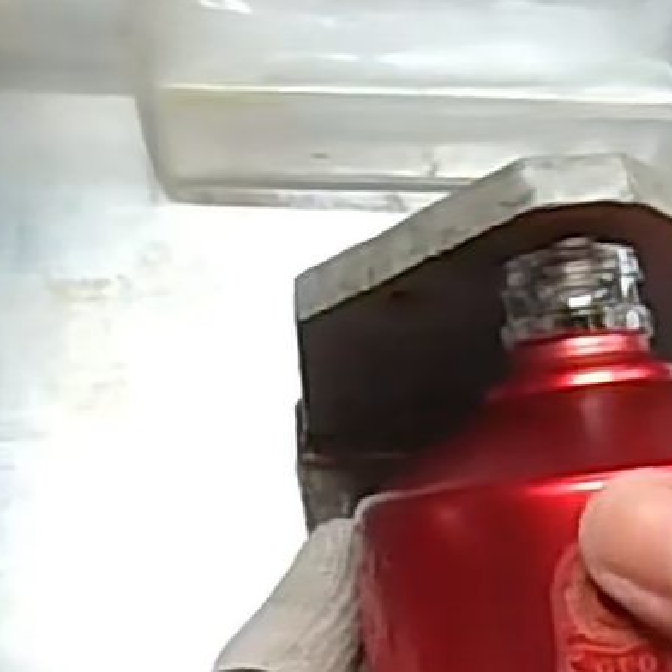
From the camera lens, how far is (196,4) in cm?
33.2

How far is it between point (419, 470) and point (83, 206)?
0.166 metres

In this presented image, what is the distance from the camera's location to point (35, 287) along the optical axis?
362 millimetres

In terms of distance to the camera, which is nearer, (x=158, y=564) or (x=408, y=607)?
(x=408, y=607)

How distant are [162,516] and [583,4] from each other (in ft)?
0.540

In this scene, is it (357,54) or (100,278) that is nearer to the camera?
(357,54)

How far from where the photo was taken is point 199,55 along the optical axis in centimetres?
32.8

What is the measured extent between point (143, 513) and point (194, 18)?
12.1 cm

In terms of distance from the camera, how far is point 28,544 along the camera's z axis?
335 millimetres

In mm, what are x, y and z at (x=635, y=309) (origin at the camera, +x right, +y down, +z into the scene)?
(52, -5, 233)

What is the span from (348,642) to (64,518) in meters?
0.127

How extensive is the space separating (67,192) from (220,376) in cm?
6.8

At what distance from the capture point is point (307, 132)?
0.337 meters

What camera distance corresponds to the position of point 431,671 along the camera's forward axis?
21.1 cm

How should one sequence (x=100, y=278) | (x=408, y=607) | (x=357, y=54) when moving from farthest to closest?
(x=100, y=278) → (x=357, y=54) → (x=408, y=607)

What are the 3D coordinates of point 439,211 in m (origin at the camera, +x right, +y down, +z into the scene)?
(0.018, -0.022, 0.239)

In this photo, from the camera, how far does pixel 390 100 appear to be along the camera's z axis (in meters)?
0.331

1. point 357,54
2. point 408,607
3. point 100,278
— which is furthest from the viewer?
point 100,278

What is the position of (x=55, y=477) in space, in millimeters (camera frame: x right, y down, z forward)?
(-68, 34, 342)

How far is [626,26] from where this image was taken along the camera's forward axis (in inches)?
13.08

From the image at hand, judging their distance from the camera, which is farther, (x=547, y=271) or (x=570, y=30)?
(x=570, y=30)

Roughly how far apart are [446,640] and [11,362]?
178mm

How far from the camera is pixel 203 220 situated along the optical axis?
37.2 centimetres
